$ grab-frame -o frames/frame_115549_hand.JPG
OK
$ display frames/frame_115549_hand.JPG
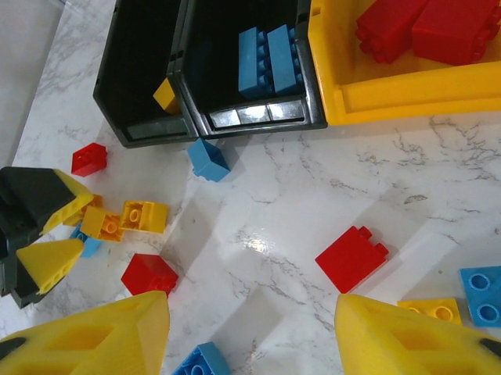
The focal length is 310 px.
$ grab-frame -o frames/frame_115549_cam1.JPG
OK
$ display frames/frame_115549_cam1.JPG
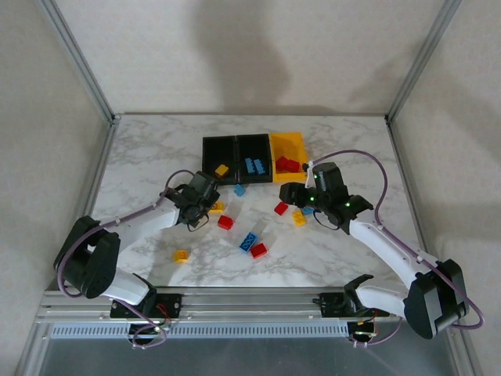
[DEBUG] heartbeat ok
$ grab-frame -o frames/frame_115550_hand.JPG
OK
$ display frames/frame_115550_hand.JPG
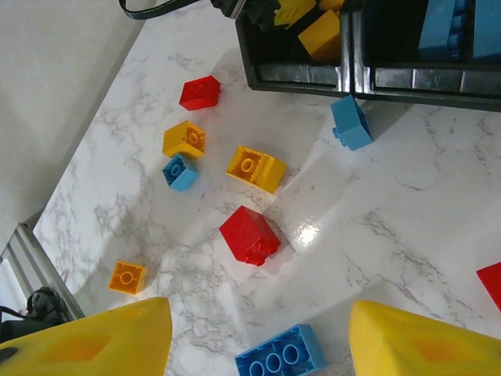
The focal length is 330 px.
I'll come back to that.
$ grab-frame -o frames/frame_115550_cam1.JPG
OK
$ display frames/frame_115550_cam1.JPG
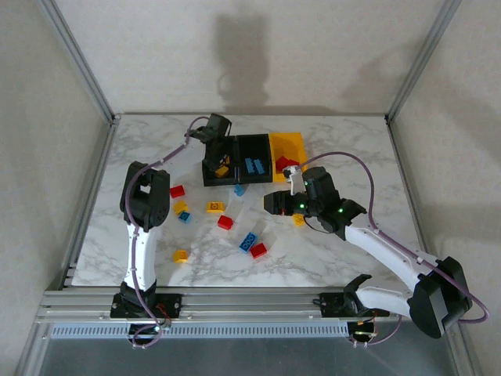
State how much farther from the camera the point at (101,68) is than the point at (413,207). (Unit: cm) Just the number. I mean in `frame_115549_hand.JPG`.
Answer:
11.2
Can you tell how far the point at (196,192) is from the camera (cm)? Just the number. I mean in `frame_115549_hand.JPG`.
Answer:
32.2
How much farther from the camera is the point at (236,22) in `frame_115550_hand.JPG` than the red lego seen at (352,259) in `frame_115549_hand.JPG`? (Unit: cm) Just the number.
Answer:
9.8
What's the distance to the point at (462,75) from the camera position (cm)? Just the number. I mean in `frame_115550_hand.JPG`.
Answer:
20.9
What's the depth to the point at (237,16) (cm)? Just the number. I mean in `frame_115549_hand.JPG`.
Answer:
31.5
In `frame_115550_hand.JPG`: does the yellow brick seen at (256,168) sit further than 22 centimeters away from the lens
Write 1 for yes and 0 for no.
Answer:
1
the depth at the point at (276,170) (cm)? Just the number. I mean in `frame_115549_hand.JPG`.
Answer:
27.8
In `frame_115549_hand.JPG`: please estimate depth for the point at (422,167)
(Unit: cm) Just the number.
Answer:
21.7
